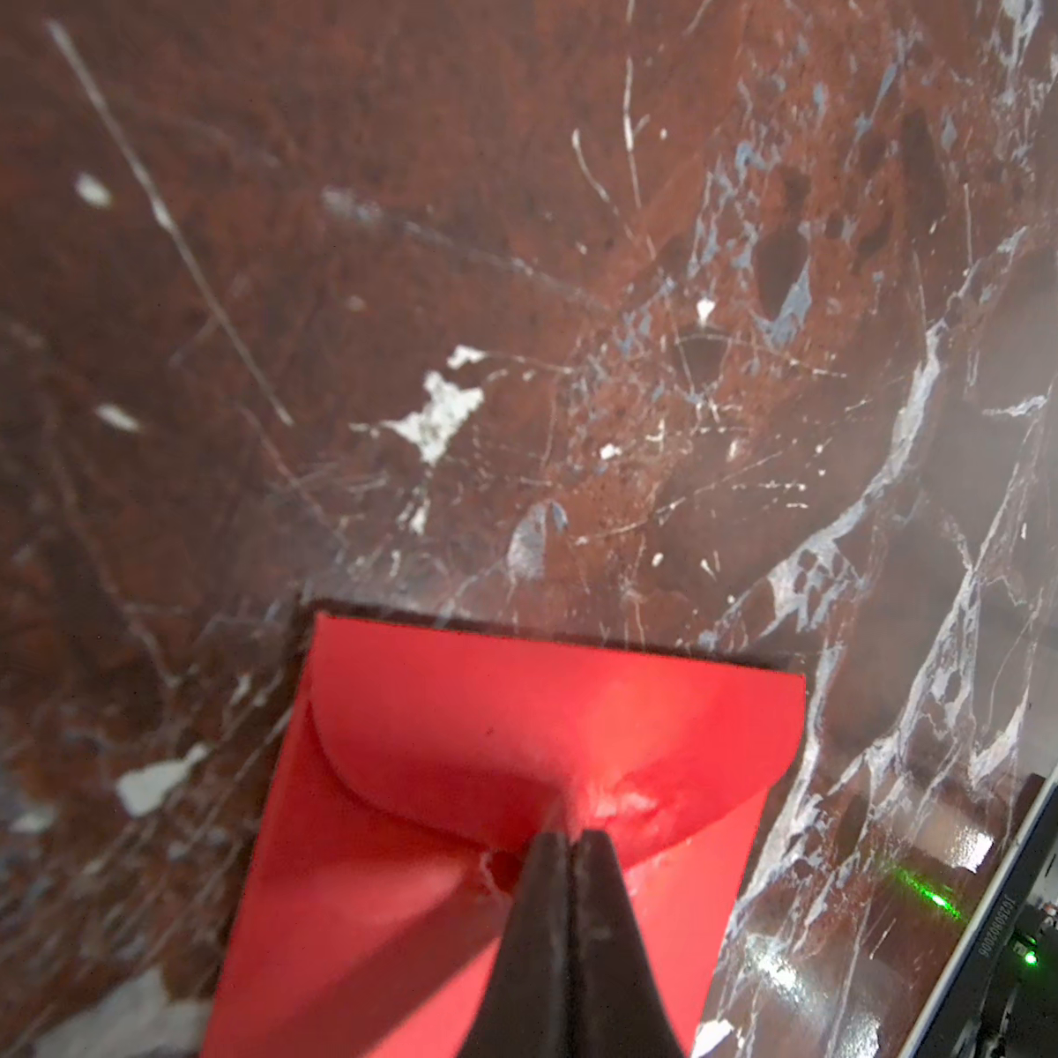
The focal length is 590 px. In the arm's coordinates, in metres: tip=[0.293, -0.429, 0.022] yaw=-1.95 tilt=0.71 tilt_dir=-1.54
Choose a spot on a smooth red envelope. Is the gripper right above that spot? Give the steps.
Smooth red envelope: pixel (509, 714)
Where the gripper would land: (545, 834)
Offset right in the picture ≈ -0.009 m
Offset up in the picture ≈ 0.025 m
Picture right, in the arm's axes = (cos(yaw), sin(yaw)) = (cos(-1.95), sin(-1.95)) = (-0.370, -0.929)
Picture up, in the arm's axes = (-sin(yaw), cos(yaw)) = (0.929, -0.370)
Move = offset right × picture right + offset up × picture up = -0.009 × (-0.370, -0.929) + 0.025 × (0.929, -0.370) = (0.027, -0.001) m
Target = tip + move = (0.293, -0.429) + (0.027, -0.001) = (0.320, -0.430) m
Distance to move = √(0.027² + (-0.001)²) = 0.027 m
Lined up (within 0.02 m)? 0.027 ≥ 0.02, so no
